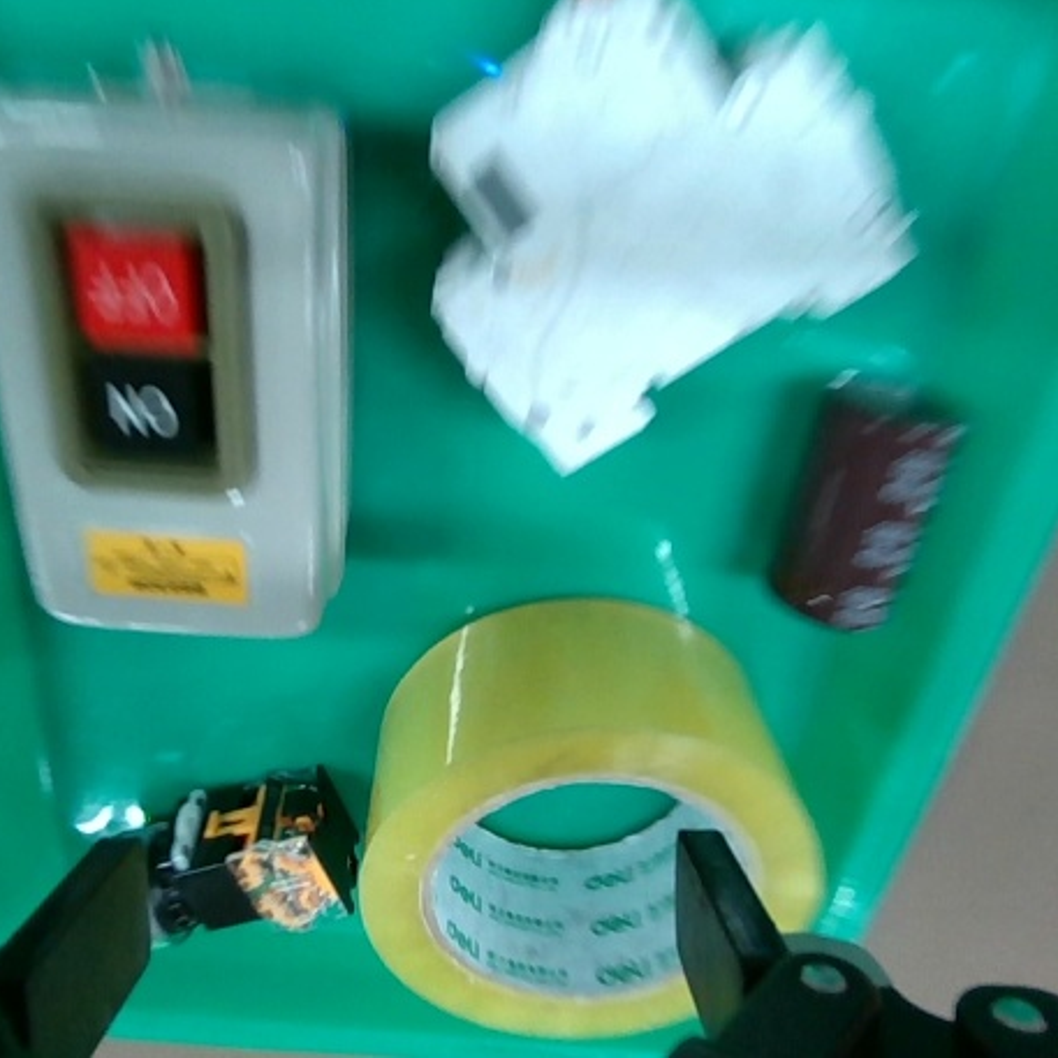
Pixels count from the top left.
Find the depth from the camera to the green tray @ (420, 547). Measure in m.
0.226 m

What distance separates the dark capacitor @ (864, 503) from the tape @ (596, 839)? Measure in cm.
14.1 cm

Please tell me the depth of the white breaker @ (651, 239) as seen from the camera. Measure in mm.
157 mm

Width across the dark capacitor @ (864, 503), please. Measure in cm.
2.7 cm

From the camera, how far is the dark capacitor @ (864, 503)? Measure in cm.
18.9 cm

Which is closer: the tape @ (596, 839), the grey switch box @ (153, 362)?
the grey switch box

